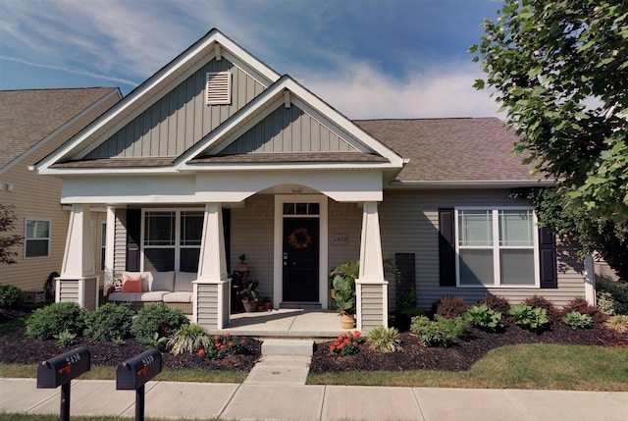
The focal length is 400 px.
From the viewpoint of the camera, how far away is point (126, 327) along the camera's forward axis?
24.8 feet

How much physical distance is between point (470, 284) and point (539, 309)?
1.71 m

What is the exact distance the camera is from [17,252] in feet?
41.5

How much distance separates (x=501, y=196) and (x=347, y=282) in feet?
15.1

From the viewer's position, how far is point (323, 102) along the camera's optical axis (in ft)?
25.8

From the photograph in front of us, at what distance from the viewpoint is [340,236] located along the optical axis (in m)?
10.1

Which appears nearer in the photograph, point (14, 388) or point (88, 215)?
point (14, 388)

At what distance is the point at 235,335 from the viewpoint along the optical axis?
24.9ft

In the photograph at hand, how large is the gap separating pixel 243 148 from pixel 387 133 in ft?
20.0

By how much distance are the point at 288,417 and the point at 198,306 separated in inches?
146

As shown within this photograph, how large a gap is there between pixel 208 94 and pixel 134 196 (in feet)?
9.70

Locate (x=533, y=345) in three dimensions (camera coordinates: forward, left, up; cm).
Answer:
(736, -405, -250)

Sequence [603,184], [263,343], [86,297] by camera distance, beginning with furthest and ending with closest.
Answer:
[86,297], [263,343], [603,184]

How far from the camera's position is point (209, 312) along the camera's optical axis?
7816 mm

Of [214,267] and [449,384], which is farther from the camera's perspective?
[214,267]

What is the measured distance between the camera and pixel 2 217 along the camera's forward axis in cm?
1123

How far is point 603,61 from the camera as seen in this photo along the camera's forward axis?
4.00 meters

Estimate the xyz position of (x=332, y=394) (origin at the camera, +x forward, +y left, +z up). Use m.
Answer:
(5.42, -0.25, -2.51)

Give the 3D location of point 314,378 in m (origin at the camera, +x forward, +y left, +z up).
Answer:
(5.97, -0.01, -2.51)

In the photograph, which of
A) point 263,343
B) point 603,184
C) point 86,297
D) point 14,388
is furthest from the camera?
point 86,297

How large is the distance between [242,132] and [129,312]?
4.19m

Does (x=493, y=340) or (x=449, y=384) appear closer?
(x=449, y=384)

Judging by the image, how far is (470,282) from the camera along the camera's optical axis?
31.7 ft
